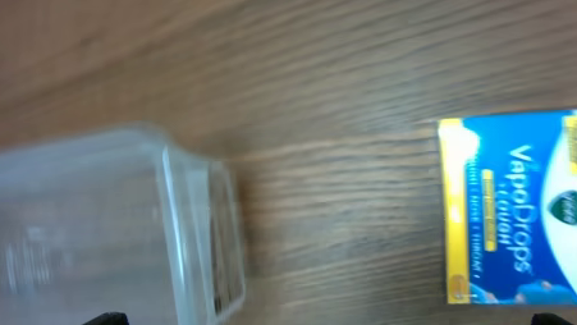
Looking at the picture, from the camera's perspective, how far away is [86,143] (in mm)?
352

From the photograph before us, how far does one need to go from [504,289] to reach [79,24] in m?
0.376

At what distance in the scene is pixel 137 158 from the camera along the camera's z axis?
1.107 feet

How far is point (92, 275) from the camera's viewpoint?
0.341 m

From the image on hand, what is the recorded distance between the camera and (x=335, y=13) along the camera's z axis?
300mm

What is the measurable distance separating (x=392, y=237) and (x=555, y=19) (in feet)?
0.580

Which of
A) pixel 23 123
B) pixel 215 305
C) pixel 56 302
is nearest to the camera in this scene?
pixel 215 305

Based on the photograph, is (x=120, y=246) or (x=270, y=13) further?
(x=120, y=246)

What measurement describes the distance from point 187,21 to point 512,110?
24.7 cm

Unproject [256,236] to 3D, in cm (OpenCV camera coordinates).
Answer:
(-2.3, 5.4, 30.4)

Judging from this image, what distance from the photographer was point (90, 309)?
0.339 meters

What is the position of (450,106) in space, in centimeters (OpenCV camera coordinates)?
(10.9, -3.7, 27.2)

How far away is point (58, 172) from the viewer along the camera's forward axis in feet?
1.173

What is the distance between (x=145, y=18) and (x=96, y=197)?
0.487 ft

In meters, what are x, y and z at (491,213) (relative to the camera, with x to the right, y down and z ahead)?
(0.119, 0.029, 0.232)

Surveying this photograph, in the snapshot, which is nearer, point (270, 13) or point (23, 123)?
point (270, 13)

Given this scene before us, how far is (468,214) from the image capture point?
236 millimetres

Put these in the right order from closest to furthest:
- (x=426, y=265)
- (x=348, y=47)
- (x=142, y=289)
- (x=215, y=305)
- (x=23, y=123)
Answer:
1. (x=215, y=305)
2. (x=426, y=265)
3. (x=348, y=47)
4. (x=142, y=289)
5. (x=23, y=123)

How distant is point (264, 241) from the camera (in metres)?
0.302

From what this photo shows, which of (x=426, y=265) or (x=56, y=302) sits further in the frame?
(x=56, y=302)

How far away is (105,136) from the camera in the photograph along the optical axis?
0.347 metres

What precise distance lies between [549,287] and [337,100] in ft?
0.584

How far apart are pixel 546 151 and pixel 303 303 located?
0.607ft
